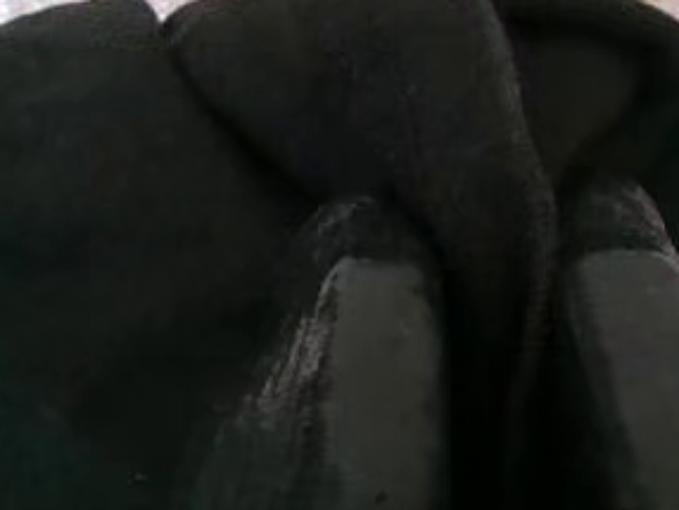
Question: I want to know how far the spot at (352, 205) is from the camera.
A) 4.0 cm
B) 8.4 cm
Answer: B

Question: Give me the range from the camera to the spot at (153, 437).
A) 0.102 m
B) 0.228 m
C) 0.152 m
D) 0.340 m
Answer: A

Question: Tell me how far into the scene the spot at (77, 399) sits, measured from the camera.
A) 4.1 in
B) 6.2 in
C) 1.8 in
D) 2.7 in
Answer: A

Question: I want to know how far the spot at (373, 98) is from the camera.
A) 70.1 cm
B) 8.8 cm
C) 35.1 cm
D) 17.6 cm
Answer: B

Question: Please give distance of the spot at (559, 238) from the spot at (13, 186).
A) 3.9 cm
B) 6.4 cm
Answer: B

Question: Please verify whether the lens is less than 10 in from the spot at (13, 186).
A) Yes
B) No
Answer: A

